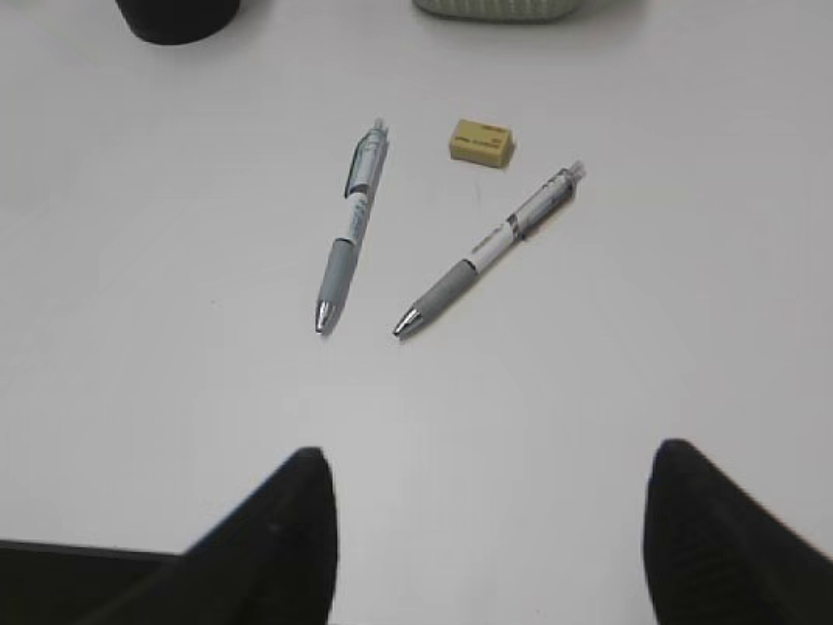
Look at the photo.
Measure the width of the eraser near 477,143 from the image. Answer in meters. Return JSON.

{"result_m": 0.023}

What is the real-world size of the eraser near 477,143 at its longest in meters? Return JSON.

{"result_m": 0.035}

